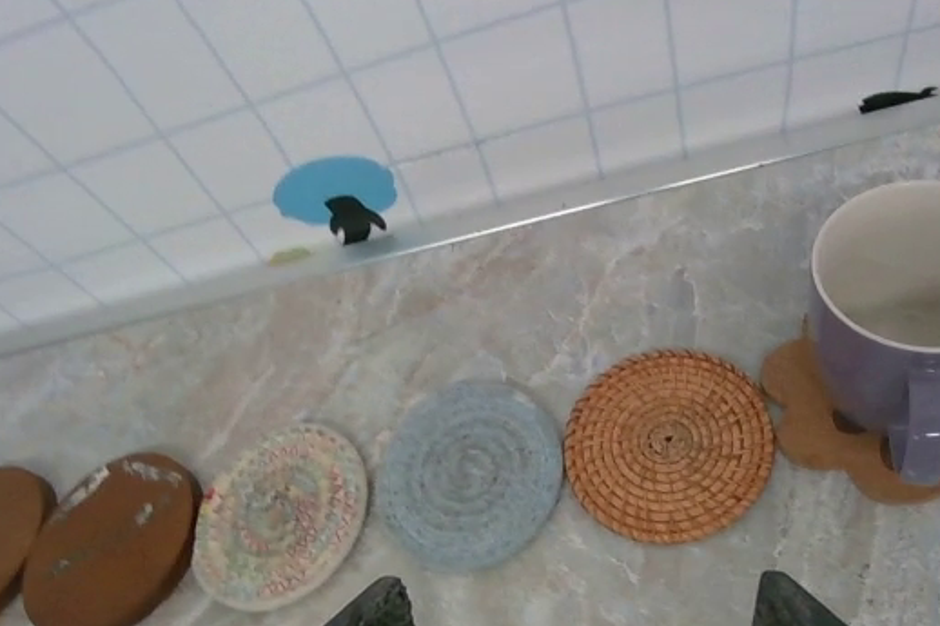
Input: If the photo were rotated a quarter turn counterclockwise, would the rattan coaster located at 670,445 end up nearer the top or bottom?
Output: top
Input: If the robot shifts sideways to the camera's right, does it go toward or away from the flower-shaped coaster located at 819,432?
Output: toward
Input: If the purple cup located at 924,307 gets towed away from the middle of the image, which side goes first, right or left?
Output: right
Input: For the part of the flower-shaped coaster located at 819,432 to be deleted by the crop, which half of the frame should be trimmed off, left or right?
Output: right
